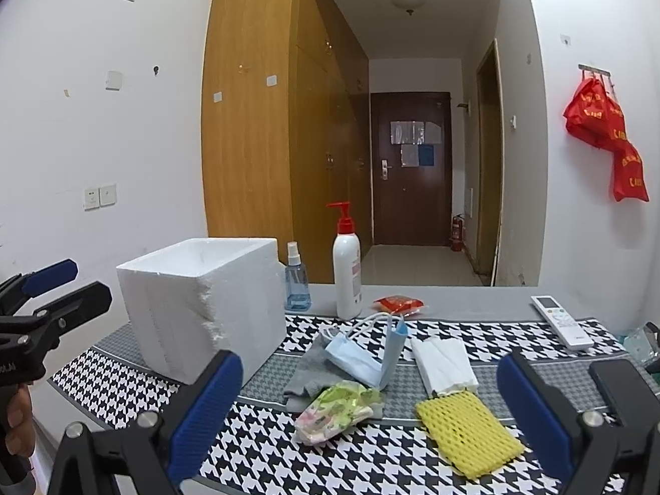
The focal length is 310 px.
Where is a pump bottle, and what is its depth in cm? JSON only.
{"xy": [347, 280], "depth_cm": 51.0}
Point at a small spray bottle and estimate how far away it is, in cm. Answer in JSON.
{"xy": [296, 285], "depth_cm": 56.5}
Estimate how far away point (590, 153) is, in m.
1.119
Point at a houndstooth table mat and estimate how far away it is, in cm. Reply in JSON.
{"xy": [369, 465], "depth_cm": 24.2}
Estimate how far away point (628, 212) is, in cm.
114.9
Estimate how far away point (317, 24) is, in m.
1.628
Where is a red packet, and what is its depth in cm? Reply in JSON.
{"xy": [399, 305], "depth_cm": 53.0}
